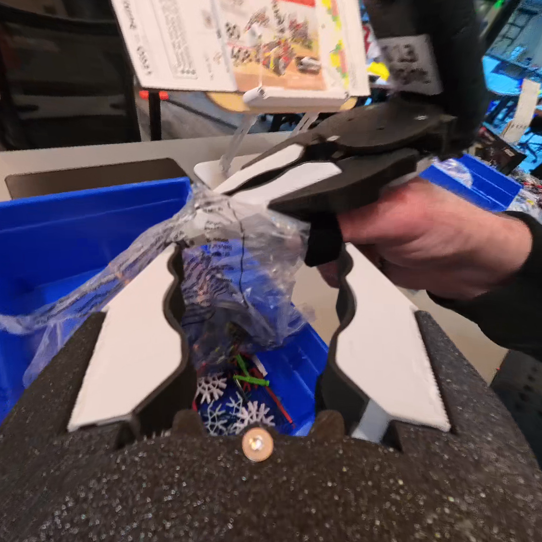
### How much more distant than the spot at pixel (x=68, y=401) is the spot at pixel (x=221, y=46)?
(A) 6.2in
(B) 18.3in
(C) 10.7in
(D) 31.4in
(C) 10.7in

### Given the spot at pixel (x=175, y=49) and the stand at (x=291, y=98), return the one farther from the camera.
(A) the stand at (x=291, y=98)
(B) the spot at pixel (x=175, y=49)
(A) the stand at (x=291, y=98)

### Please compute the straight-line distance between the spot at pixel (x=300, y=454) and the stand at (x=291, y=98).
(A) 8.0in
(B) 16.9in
(B) 16.9in

